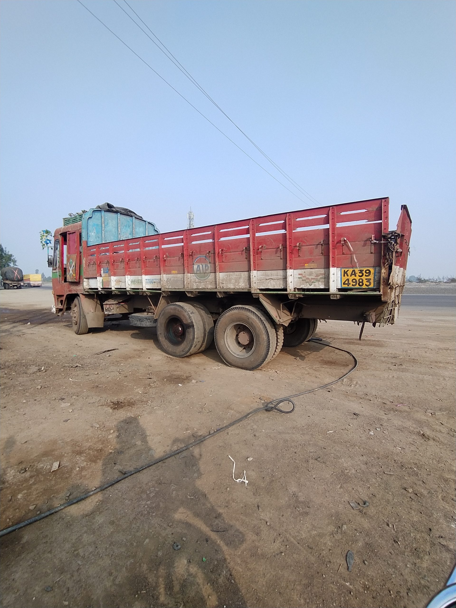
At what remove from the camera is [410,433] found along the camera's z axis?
3248 mm

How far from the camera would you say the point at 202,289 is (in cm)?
624

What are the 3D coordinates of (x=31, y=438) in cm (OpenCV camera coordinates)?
(-219, 151, 320)

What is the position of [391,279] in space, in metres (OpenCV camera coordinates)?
(2.39, -0.35, 4.18)

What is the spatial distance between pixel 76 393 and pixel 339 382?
428 centimetres

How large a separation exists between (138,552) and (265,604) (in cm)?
83

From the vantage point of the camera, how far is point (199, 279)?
20.6 feet

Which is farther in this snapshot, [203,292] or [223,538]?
[203,292]

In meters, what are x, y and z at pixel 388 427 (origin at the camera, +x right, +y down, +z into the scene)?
(1.90, 1.46, 3.38)

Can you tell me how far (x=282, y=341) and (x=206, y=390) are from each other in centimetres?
185

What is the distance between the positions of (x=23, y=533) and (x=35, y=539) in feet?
0.44

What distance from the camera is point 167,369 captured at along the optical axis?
570 cm

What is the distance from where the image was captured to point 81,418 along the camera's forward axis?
12.1 ft

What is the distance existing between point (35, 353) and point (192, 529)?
6629 millimetres

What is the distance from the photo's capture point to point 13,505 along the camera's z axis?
2256mm

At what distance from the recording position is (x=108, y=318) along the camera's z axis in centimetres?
993

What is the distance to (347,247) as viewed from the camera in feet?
14.7

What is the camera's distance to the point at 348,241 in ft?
14.7

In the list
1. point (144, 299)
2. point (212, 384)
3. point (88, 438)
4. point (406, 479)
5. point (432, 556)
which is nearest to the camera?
point (432, 556)

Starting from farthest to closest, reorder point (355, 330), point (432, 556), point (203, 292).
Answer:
point (355, 330) → point (203, 292) → point (432, 556)

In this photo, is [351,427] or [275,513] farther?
[351,427]

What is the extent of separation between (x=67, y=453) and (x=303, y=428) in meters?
2.57

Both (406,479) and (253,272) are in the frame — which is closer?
(406,479)
